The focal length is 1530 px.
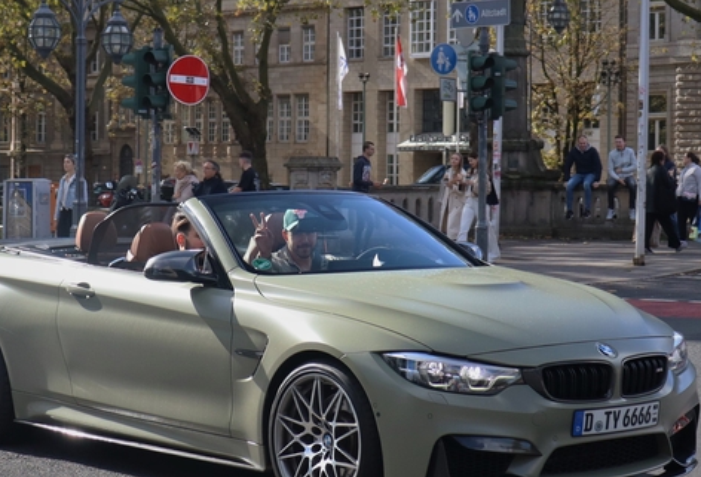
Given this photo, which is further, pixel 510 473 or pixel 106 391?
pixel 106 391

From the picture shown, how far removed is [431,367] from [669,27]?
60.0 metres

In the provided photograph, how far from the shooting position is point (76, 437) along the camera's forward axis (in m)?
8.19

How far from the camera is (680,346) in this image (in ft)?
21.3

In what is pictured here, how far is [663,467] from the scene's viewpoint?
6343mm

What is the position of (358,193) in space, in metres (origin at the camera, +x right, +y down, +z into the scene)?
(0.04, -0.23, 7.81)

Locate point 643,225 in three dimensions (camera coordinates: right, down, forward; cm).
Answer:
(464, -21, 2441)

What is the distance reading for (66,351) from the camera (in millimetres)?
7477

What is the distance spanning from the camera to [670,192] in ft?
90.5

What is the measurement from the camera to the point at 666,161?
30.7m

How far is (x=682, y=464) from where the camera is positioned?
6.36m

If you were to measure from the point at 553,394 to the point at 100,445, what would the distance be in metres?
3.13

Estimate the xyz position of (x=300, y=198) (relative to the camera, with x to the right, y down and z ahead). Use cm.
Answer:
(-24, -19, 743)

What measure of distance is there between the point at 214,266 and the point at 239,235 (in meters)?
0.28

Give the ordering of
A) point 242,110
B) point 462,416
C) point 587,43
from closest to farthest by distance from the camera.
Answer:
1. point 462,416
2. point 242,110
3. point 587,43

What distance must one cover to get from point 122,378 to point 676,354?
2.53 meters

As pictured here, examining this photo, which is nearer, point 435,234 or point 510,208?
point 435,234

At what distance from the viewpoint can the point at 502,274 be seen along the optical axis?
709cm

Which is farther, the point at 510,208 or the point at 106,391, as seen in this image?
the point at 510,208

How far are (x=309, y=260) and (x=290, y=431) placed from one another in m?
1.03

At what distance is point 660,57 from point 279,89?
74.5 feet

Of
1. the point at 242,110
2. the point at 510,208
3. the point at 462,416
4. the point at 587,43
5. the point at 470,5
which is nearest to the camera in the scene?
the point at 462,416

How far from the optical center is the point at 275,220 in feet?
23.4
